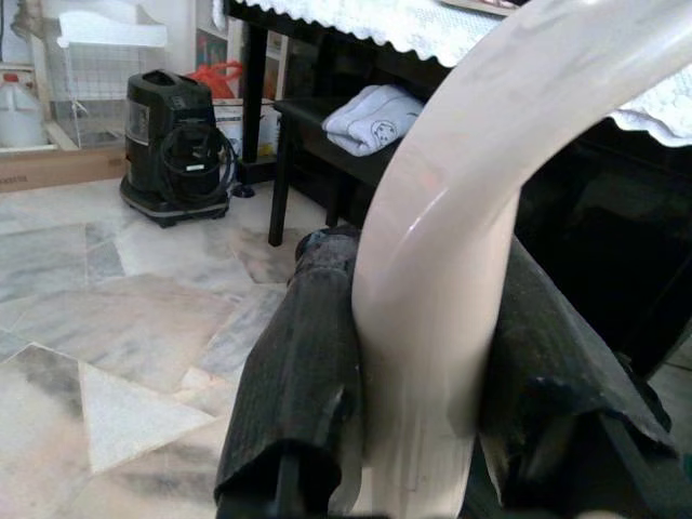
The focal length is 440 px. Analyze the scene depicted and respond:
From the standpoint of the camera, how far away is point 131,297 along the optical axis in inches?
41.68

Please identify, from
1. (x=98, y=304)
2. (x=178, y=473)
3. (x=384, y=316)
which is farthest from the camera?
(x=98, y=304)

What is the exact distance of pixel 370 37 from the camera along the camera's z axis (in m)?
1.03

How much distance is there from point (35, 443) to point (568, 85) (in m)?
0.96

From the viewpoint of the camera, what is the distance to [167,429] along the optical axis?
80.8cm

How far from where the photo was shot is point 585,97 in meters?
0.07

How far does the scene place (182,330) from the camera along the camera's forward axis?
1005mm

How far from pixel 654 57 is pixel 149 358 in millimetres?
1005

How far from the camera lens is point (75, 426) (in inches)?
30.82

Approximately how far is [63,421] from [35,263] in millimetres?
494

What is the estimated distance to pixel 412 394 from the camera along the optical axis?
0.07 meters

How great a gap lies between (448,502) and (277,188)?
124.4 cm

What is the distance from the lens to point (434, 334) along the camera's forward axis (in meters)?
0.06

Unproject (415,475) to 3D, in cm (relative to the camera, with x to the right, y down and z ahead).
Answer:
(1.2, 3.9, 7.4)

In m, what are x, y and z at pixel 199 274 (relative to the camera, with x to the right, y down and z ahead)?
(-0.401, 0.068, 1.186)

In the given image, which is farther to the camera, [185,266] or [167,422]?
[185,266]

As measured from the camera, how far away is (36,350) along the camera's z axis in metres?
0.88

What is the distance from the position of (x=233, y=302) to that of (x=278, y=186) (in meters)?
0.37

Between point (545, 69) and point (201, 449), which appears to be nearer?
point (545, 69)

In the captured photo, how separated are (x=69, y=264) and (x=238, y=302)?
0.44 m

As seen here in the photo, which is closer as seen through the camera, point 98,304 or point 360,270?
point 360,270

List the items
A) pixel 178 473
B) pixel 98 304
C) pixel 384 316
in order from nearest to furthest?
pixel 384 316 < pixel 178 473 < pixel 98 304

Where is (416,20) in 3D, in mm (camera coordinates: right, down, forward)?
(146, -482, 922)
